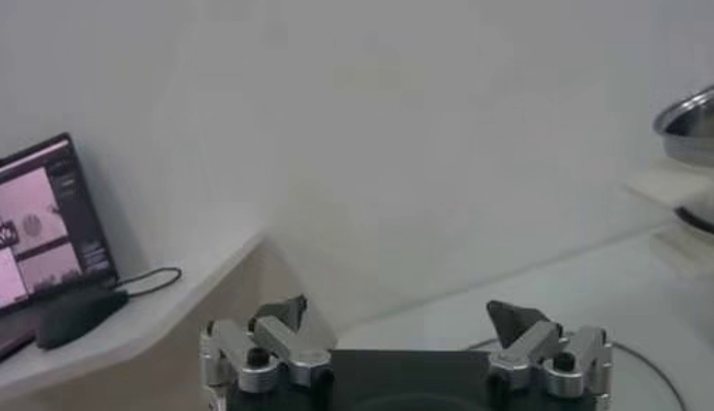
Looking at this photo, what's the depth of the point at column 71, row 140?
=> 769 mm
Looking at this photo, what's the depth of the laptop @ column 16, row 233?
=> 799 mm
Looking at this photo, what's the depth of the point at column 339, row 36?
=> 681 mm
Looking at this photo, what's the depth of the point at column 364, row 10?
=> 667 mm
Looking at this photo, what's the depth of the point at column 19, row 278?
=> 808 mm
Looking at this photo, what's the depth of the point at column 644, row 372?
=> 425 mm
